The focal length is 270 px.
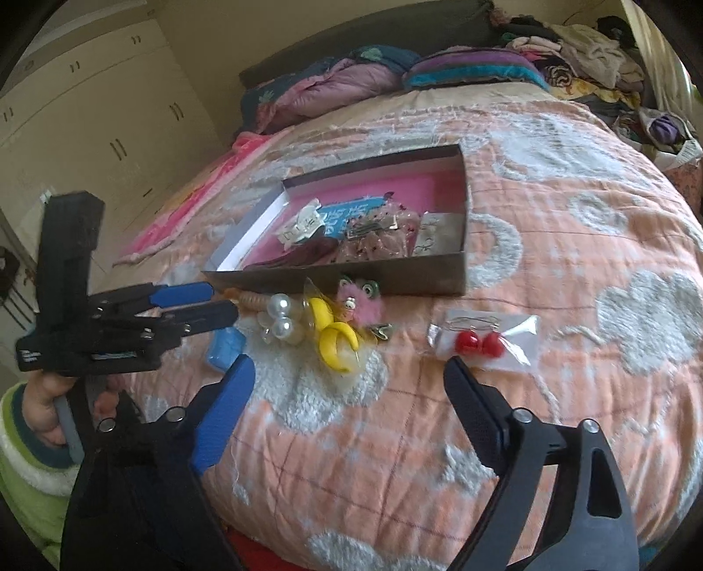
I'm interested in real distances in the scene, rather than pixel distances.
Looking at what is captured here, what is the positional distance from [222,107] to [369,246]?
3.01 m

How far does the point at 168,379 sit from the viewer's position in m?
0.26

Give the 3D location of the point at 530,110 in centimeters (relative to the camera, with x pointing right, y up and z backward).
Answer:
(42.1, 41.2, -41.7)

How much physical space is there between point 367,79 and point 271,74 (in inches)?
51.01

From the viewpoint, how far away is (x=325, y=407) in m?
0.18

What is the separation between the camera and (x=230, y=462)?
17.3 centimetres

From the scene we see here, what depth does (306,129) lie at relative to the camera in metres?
1.02

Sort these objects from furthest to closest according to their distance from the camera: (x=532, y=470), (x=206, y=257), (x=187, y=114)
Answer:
(x=187, y=114) > (x=206, y=257) > (x=532, y=470)

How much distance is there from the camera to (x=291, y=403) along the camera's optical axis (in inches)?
7.55

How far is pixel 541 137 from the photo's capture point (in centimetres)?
32.6

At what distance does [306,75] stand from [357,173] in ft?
3.86

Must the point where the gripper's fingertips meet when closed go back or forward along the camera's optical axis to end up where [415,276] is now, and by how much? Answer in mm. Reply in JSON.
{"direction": "forward", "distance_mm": 65}

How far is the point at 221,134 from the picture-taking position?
244.4cm

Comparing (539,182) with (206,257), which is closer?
(539,182)

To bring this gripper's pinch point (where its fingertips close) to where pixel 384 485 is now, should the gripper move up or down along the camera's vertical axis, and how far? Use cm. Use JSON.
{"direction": "down", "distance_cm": 8.2}

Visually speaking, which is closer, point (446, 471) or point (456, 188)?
point (446, 471)

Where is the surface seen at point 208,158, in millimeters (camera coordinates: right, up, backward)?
(-1514, 1392, -2368)

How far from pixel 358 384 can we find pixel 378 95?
1.39m

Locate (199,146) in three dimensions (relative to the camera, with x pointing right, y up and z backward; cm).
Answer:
(-158.1, 149.8, -223.7)

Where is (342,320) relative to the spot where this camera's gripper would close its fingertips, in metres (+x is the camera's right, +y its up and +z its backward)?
(-0.007, 0.012, -0.073)

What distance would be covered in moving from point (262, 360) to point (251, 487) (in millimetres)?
116

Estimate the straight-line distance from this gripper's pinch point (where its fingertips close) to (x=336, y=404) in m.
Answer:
0.07

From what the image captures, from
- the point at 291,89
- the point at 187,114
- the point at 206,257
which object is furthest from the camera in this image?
the point at 187,114

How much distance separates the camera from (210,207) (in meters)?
0.67

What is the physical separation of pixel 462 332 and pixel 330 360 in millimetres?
95

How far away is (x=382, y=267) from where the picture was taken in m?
0.20

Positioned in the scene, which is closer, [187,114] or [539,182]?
[539,182]
